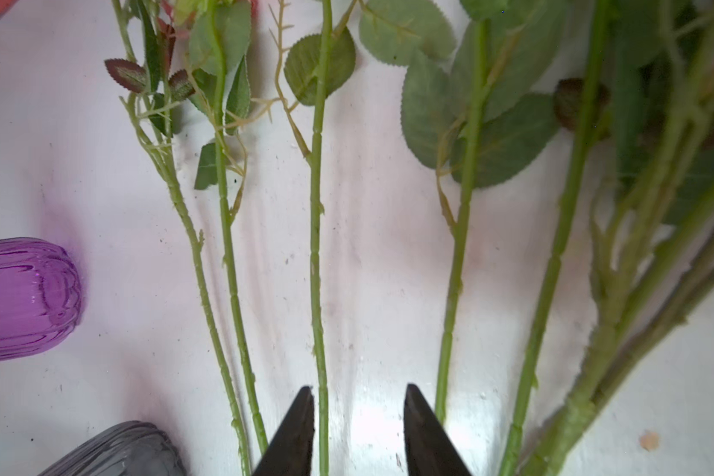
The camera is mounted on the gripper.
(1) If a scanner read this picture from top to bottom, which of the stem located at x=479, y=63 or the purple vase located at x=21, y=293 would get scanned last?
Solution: the purple vase
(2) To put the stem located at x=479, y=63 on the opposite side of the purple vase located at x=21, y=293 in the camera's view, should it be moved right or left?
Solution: left
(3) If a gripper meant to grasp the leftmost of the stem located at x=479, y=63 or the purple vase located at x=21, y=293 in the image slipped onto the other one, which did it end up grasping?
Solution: the stem
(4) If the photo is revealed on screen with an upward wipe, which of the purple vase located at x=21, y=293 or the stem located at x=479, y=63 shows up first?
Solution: the purple vase
